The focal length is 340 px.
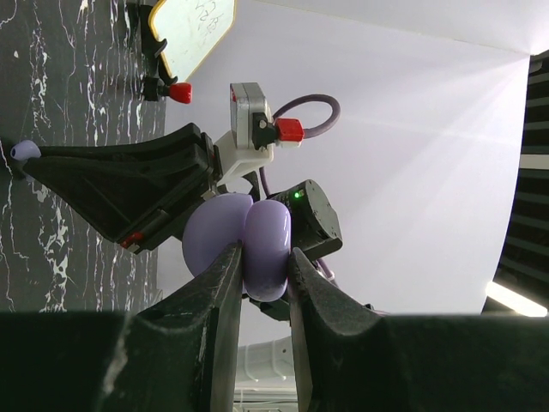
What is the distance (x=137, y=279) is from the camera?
62.2 centimetres

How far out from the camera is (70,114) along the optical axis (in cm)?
30.7

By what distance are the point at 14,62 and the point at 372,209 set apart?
80.8 cm

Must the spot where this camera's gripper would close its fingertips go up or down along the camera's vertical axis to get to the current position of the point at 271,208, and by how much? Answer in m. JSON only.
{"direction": "up", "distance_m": 0.019}

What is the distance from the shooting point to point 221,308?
0.284ft

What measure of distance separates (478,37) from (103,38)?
91.6cm

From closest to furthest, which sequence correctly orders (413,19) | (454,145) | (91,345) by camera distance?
(91,345)
(413,19)
(454,145)

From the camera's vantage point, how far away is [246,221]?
5.65 inches

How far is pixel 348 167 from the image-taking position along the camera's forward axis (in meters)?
0.868

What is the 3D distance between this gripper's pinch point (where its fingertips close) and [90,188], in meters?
0.160

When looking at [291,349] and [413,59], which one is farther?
[413,59]

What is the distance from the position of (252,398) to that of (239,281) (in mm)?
916

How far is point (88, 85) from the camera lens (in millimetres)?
341

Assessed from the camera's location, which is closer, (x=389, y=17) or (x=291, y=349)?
(x=291, y=349)

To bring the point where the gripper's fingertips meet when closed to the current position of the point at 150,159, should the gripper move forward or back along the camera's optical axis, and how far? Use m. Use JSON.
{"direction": "forward", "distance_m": 0.112}

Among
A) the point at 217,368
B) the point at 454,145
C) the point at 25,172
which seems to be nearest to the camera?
the point at 217,368

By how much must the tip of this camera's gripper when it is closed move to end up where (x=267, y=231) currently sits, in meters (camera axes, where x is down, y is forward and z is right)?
(-0.009, -0.012, 0.001)

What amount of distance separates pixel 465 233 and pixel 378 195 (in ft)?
0.914

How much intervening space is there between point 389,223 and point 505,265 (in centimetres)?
202.4

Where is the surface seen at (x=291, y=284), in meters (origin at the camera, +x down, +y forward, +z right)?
(0.027, 0.119, 0.008)

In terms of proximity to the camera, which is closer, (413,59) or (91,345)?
(91,345)

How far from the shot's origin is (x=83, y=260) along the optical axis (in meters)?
0.363

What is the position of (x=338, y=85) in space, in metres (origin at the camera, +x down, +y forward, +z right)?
(-0.310, 0.847, 0.177)

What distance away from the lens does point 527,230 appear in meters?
2.184

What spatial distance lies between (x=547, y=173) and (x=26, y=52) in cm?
262.9

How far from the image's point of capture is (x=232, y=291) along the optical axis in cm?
10.8

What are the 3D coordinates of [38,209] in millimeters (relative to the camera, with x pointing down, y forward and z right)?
(1, 264, -183)
